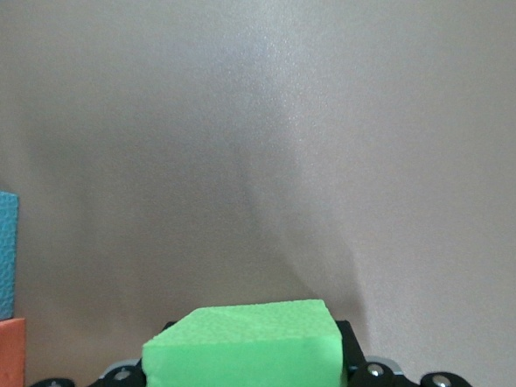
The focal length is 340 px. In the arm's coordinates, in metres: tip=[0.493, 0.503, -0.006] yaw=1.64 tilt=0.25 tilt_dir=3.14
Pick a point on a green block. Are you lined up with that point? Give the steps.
Green block: at (242, 359)
Going straight down, the gripper lands at: (259, 334)
Offset right in the image ≈ -0.002 m
Offset up in the image ≈ 0.007 m (as if seen from straight overhead; perspective puts the point's pixel below the landing spot)
Image right, in the arm's axes = (cos(yaw), sin(yaw)) = (cos(1.64), sin(1.64)) = (-0.069, 0.998)
Image up, in the arm's axes = (-sin(yaw), cos(yaw)) = (-0.998, -0.069)
Move = offset right * image right + offset up * image up = -0.002 * (-0.069, 0.998) + 0.007 * (-0.998, -0.069) = (-0.007, -0.002) m
Target = tip + move = (0.493, 0.503) + (-0.007, -0.002) = (0.486, 0.501) m
Distance to move = sqrt((-0.007)^2 + (-0.002)^2) = 0.007 m
Lined up (within 0.02 m)? 0.007 < 0.02, so yes
